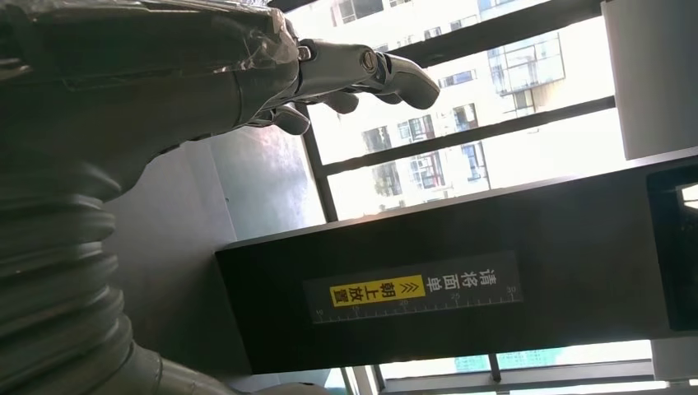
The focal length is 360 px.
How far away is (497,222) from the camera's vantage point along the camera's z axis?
0.935ft

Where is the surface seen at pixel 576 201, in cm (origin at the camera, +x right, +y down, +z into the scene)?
(17.1, 0.0, 26.7)

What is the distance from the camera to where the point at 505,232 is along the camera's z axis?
28.4 cm

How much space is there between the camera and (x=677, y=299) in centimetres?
25.9

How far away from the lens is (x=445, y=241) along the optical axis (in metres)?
0.298

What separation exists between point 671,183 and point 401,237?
0.198m

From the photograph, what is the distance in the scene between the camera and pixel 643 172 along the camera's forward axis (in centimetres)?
25.3

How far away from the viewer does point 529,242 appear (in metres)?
0.281

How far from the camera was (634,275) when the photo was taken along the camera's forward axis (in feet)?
0.866

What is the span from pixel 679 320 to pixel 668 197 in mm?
93

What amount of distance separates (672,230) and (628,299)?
6.0cm

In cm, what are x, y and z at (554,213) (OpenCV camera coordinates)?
(15.7, 1.0, 27.3)

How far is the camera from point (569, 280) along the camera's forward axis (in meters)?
0.277

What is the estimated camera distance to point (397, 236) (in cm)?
30.9

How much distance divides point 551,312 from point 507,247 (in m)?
0.064

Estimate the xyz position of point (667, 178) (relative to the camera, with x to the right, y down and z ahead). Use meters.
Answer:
(0.226, -0.015, 0.250)
